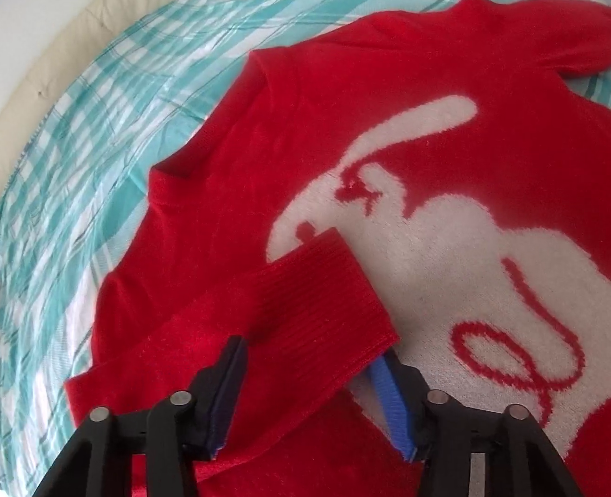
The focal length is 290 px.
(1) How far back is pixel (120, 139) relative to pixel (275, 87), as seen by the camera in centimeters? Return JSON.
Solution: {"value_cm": 23.7}
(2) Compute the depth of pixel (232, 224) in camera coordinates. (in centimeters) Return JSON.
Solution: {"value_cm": 16.4}
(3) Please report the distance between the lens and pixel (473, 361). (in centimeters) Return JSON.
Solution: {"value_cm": 8.6}
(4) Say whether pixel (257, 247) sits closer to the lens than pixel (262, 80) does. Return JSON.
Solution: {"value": true}
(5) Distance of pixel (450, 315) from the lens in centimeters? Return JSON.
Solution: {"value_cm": 9.7}
